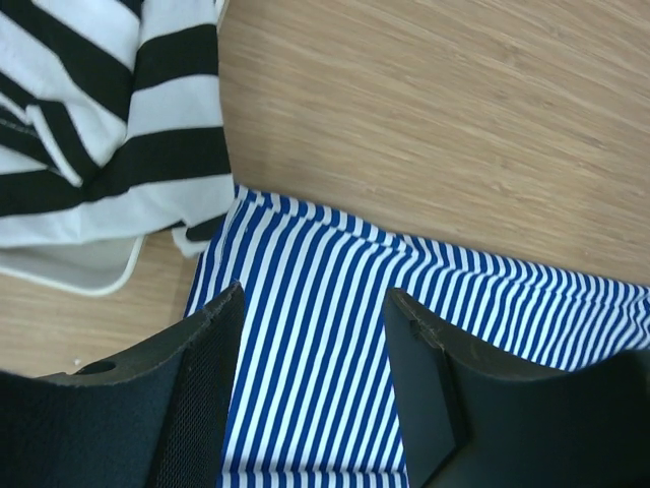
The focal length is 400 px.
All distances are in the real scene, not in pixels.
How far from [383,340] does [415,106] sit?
14.6 cm

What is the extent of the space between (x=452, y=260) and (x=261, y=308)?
0.406 feet

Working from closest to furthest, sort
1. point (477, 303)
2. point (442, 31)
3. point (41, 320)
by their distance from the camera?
point (41, 320)
point (442, 31)
point (477, 303)

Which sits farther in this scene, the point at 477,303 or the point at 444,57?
the point at 477,303

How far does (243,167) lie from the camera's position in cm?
22.0

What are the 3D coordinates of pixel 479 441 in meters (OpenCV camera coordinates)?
(0.025, 0.031, 0.063)

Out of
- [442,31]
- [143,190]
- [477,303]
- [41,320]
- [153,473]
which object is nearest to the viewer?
[153,473]

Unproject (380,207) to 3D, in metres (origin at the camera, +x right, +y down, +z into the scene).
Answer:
(0.033, -0.023, 0.245)

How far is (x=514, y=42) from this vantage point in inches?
9.83

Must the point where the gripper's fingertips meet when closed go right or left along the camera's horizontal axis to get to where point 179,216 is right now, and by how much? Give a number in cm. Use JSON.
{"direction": "left", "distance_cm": 5.6}

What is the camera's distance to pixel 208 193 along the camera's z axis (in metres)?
0.17

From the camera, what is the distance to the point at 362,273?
0.24m

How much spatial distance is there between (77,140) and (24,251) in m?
0.05

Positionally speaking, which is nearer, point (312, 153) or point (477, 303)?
point (312, 153)

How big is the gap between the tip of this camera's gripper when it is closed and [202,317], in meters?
0.05

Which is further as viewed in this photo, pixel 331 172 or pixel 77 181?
pixel 331 172

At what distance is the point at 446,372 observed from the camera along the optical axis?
0.256 ft

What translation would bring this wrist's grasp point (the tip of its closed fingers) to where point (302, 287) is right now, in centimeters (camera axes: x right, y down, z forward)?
(-1.1, 0.6, 8.4)

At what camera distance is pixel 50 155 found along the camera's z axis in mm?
166

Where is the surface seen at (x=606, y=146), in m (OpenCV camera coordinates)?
(0.200, -0.071, 0.280)

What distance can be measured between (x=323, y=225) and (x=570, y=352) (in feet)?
0.72

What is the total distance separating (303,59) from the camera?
0.22m

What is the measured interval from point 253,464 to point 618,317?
0.952 feet

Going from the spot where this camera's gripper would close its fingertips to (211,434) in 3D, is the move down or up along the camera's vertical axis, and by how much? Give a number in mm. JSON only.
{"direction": "down", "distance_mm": 30}

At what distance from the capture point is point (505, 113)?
25.6 centimetres

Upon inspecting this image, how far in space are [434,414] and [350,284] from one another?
15.8 cm

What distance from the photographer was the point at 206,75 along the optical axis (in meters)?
0.16
